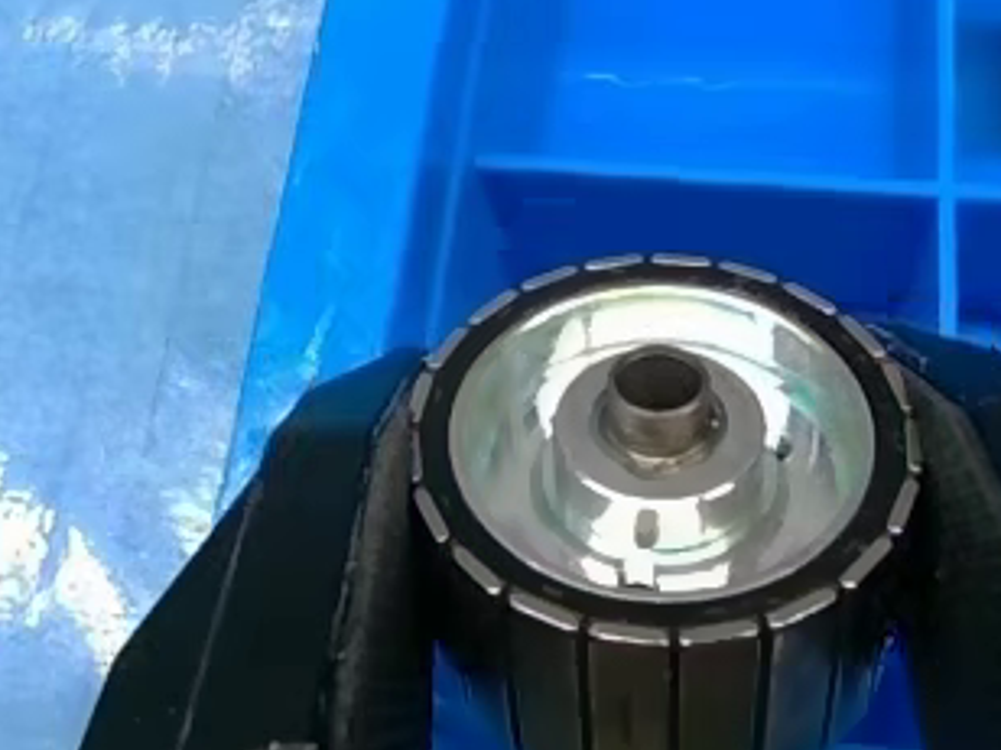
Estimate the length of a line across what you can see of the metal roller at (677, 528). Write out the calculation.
Real size ≈ 3.2 cm
Endpoints: (423, 541), (907, 518)
Size in pixels = √((907 − 423)² + (541 − 518)²) = 485 px
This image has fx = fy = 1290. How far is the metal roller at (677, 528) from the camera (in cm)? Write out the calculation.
Distance = focal length × real size / size in pixels = 1290 × 3.2 / 485 = 8.5 cm
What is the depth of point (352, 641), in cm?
6.9
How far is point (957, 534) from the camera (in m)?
0.080
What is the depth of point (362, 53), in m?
0.127
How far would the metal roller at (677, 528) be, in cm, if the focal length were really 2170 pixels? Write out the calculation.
Distance = focal length × real size / size in pixels = 2170 × 3.2 / 485 = 14.3 cm
